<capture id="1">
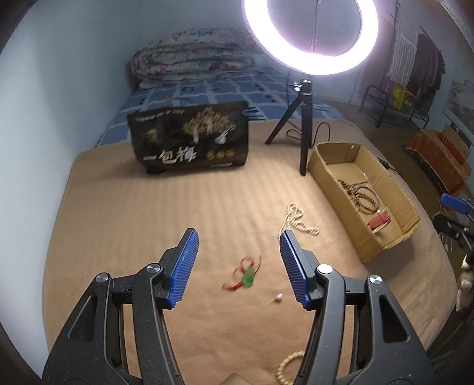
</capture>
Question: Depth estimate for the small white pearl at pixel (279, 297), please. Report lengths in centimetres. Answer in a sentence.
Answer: The estimated depth of the small white pearl at pixel (279, 297) from the camera is 21.7 centimetres.

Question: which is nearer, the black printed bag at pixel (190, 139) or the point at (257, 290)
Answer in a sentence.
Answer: From the camera's viewpoint, the closer of the black printed bag at pixel (190, 139) and the point at (257, 290) is the point at (257, 290).

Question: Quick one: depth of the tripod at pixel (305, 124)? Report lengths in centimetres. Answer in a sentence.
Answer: The estimated depth of the tripod at pixel (305, 124) from the camera is 35.0 centimetres.

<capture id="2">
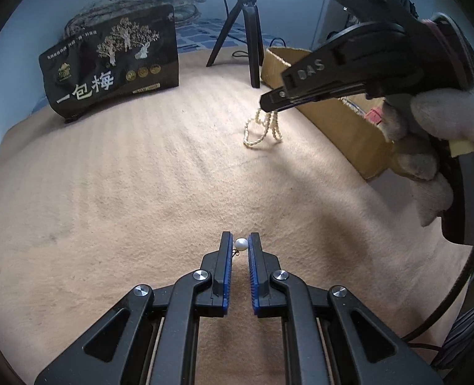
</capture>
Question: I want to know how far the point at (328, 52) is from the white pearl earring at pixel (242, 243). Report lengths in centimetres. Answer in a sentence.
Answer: The actual distance between the point at (328, 52) and the white pearl earring at pixel (242, 243) is close to 12.0 centimetres.

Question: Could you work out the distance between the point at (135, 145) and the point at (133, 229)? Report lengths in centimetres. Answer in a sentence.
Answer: Going straight from the point at (135, 145) to the point at (133, 229) covers 10.2 centimetres.

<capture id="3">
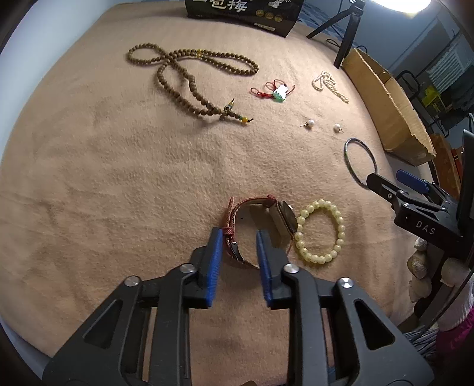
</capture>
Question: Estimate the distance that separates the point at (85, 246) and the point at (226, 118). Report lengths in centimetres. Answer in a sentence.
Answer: A straight line from the point at (85, 246) to the point at (226, 118) would be 18.0 centimetres long.

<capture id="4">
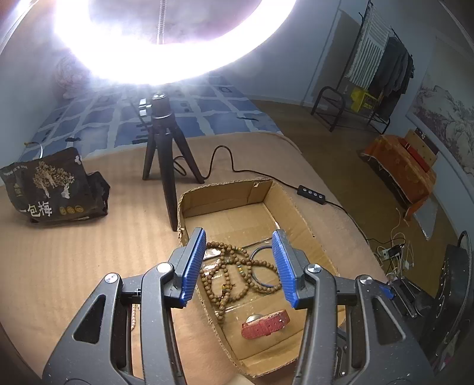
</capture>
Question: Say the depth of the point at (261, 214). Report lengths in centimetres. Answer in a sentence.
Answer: Seen from the camera, the point at (261, 214) lies at a depth of 33.0 centimetres.

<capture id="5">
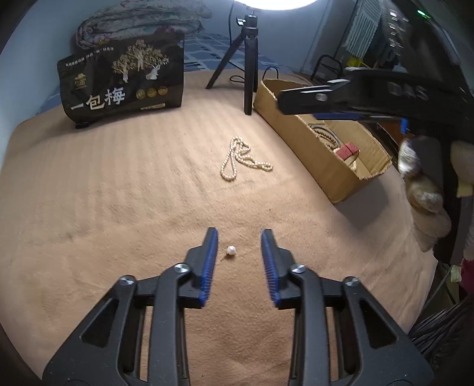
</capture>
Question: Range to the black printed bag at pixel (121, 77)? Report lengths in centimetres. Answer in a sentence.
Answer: From the lens, the black printed bag at pixel (121, 77) is about 21.8 centimetres away.

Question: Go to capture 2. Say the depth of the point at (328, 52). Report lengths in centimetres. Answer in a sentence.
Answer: Relative to the camera, the point at (328, 52) sits at a depth of 6.1 centimetres.

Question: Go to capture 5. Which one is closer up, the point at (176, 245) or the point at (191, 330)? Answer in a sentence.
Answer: Between the point at (176, 245) and the point at (191, 330), the one closer to the camera is the point at (191, 330).

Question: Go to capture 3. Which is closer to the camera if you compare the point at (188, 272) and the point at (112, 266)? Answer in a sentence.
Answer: In the depth comparison of the point at (188, 272) and the point at (112, 266), the closer one is the point at (188, 272).

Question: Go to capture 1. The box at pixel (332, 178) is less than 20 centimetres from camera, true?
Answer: No.

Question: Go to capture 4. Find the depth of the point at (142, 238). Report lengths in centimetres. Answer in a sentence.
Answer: The picture puts the point at (142, 238) at a depth of 25.6 centimetres.

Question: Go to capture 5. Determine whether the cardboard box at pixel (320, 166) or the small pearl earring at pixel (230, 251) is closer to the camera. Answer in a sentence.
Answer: In the depth comparison of the cardboard box at pixel (320, 166) and the small pearl earring at pixel (230, 251), the closer one is the small pearl earring.

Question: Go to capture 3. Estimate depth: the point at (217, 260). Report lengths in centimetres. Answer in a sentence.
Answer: The point at (217, 260) lies at roughly 8.8 centimetres from the camera.

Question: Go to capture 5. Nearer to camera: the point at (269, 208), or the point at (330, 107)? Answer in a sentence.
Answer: Out of the point at (269, 208) and the point at (330, 107), closest to the camera is the point at (330, 107).

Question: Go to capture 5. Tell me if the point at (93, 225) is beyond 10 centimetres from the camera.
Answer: Yes.

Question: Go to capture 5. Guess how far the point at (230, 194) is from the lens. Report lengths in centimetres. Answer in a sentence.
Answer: In camera coordinates, the point at (230, 194) has a depth of 21.8 centimetres.

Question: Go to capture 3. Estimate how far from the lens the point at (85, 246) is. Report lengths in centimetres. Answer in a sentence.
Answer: The distance from the camera to the point at (85, 246) is 10.8 centimetres.

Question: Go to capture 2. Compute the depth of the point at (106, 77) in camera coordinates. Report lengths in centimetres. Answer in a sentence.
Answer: The point at (106, 77) has a depth from the camera of 20.2 centimetres.

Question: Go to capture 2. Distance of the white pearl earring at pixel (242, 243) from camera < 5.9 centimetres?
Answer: No.

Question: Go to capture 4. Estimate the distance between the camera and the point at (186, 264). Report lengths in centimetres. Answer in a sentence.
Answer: Seen from the camera, the point at (186, 264) lies at a depth of 8.2 centimetres.

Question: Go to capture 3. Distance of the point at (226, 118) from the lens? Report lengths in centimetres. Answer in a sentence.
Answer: The distance between the camera and the point at (226, 118) comes out to 17.4 centimetres.

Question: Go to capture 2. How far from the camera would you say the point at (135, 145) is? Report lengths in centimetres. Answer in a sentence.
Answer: The point at (135, 145) sits 19.2 centimetres from the camera.

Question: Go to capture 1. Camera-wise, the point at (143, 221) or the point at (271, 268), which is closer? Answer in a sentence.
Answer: The point at (143, 221) and the point at (271, 268) differ in depth, and the closer of them is the point at (271, 268).

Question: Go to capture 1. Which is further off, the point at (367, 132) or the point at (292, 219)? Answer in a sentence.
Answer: Of the point at (367, 132) and the point at (292, 219), the more distant from the viewpoint is the point at (367, 132).

